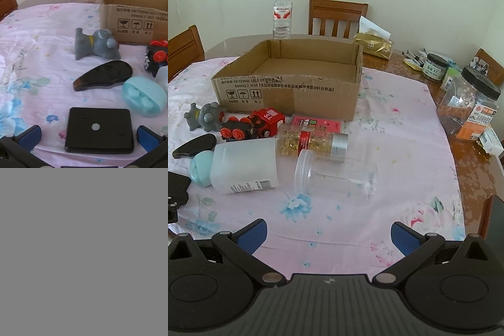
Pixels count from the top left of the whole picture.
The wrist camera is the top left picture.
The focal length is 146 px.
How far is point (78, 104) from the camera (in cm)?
17.3
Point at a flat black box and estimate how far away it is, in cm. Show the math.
Pixel: (100, 131)
Endpoints: (66, 130), (132, 132)
Apparent size = √((132 - 66)² + (132 - 130)²) = 66 px
True size ≈ 6.7 cm
Depth = focal length · true size / apparent size = 146 · 6.7 / 66 = 14.8 cm
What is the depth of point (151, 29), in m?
0.23
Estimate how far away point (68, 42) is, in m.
0.26
